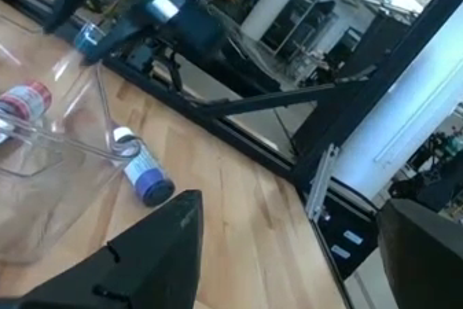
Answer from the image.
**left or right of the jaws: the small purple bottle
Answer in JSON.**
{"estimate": "left"}

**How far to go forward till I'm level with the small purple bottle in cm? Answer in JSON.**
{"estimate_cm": 28.4}

